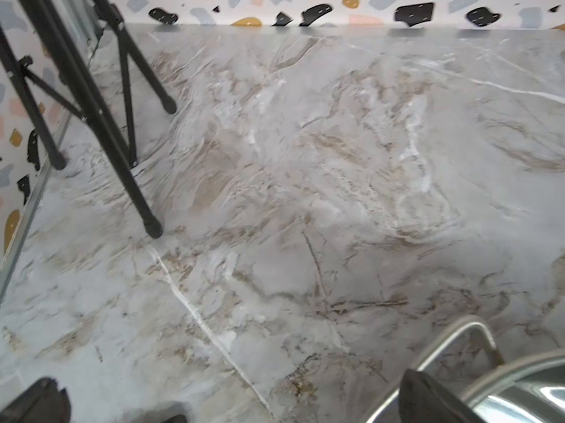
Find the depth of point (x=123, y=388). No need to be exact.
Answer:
Approximately 32 cm.
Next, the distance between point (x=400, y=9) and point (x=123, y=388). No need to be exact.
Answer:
About 59 cm apart.
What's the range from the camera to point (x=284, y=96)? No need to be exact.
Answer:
Around 47 cm.
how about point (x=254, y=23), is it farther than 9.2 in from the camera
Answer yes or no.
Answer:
yes
